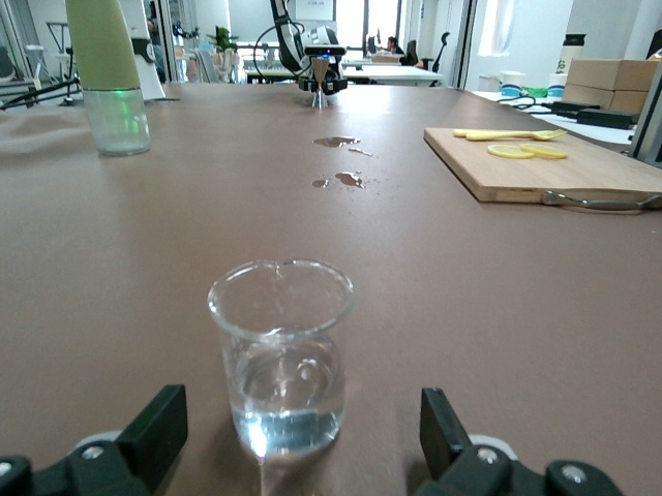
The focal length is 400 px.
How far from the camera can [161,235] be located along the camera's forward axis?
31.4 centimetres

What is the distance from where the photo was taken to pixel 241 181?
44.1 centimetres

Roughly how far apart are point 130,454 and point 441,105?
3.752ft

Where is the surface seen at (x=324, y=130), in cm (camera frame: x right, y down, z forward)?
(-1.7, -21.7, 73.0)

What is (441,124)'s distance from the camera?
32.12 inches

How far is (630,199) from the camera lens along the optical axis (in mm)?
390

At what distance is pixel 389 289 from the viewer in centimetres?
24.8

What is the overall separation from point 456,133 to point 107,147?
497 millimetres

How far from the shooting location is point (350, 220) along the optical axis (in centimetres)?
34.8

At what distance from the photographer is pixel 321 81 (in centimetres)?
100.7

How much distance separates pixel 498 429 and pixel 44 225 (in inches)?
14.07

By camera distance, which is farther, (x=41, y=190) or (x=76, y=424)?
(x=41, y=190)

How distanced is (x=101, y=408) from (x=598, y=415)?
20.4 centimetres

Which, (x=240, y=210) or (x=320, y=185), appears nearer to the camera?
(x=240, y=210)

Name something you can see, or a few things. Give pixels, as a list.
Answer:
- clear glass tumbler (282, 355)

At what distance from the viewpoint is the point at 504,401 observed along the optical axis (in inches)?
6.67

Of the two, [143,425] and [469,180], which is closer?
[143,425]

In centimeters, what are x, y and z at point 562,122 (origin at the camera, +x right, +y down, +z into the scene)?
(53.2, -29.7, 92.3)
